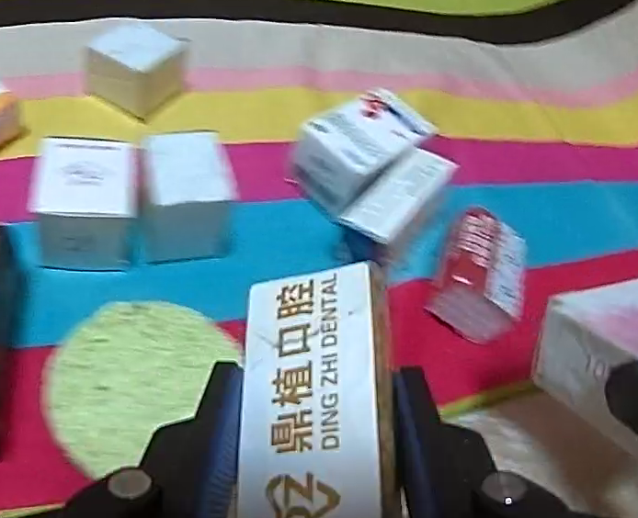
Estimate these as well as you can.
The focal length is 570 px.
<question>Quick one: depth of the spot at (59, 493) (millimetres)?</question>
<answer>approximately 177 mm</answer>
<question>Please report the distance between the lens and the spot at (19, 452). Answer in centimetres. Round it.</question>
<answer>approximately 18 cm</answer>
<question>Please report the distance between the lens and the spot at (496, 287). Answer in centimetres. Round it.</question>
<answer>approximately 26 cm</answer>
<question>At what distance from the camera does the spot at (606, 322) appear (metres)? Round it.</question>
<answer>approximately 0.16 m</answer>
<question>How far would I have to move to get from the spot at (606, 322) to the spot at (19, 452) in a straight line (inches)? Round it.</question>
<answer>approximately 8 in</answer>
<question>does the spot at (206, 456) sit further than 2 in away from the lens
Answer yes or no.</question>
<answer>yes</answer>
